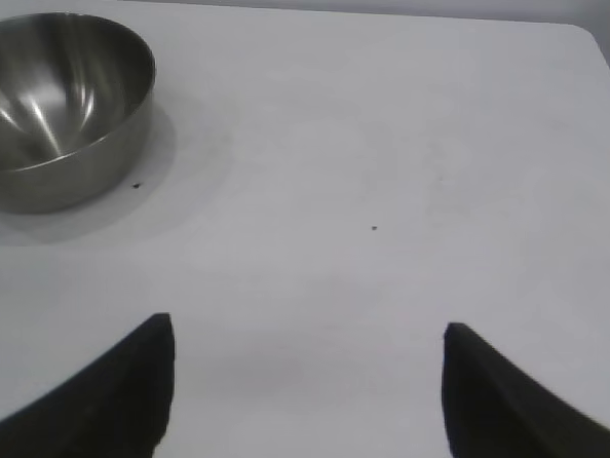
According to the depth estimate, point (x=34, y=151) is 492 mm from the camera.
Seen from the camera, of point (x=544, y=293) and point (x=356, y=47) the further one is point (x=356, y=47).
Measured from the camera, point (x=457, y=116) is 526 mm away.
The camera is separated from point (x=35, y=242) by 428 mm.
